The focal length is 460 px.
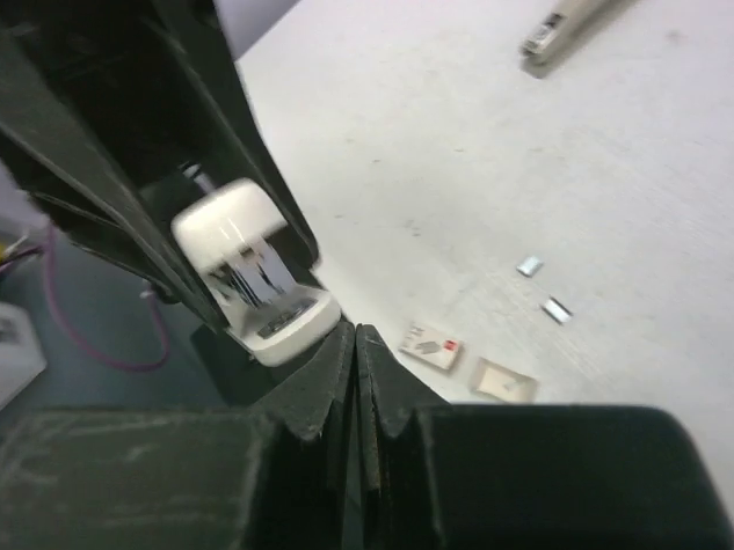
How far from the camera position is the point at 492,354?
420 millimetres

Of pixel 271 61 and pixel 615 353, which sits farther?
pixel 271 61

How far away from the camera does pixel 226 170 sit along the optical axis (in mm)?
155

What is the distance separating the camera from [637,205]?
41.5cm

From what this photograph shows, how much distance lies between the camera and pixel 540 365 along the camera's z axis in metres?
0.402

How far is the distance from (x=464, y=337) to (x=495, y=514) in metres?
0.417

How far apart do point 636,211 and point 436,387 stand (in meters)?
0.244

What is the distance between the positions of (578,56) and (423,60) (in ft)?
0.585

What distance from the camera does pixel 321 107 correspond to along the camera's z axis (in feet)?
1.996

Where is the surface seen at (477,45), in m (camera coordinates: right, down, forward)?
(0.132, -0.275, 0.543)

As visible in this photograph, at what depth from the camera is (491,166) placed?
484 mm

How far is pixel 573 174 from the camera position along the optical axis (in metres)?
0.447

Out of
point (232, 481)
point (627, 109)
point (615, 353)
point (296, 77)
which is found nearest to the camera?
point (232, 481)

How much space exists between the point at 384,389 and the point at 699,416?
37.1cm

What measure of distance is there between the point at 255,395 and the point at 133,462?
0.496 metres

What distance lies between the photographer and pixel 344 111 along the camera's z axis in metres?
0.589

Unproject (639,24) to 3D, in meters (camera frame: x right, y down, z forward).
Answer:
(0.284, -0.261, 0.473)

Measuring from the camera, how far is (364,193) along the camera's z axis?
0.535 meters

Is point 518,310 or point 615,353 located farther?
point 518,310

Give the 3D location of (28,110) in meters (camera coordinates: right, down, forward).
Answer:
(-0.086, -0.042, 0.114)

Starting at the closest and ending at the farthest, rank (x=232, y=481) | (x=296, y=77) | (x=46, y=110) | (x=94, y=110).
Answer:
(x=232, y=481), (x=46, y=110), (x=94, y=110), (x=296, y=77)

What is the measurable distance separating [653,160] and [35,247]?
0.858 meters

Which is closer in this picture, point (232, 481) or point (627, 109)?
point (232, 481)
